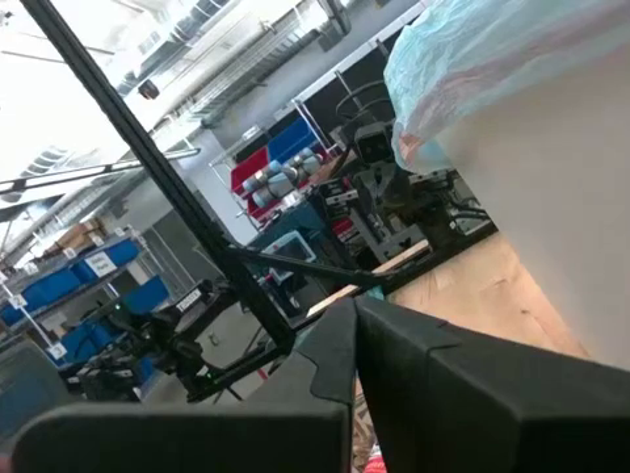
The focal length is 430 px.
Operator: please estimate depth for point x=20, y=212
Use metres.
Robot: 4.70 m
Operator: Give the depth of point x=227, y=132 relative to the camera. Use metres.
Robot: 5.13 m
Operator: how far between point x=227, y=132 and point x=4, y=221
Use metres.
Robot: 2.65 m
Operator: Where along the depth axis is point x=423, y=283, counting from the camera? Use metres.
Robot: 0.72 m
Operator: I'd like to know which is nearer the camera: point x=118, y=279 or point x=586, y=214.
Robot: Point x=586, y=214
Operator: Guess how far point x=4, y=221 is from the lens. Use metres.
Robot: 4.60 m
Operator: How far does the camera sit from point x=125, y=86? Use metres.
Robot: 3.97 m
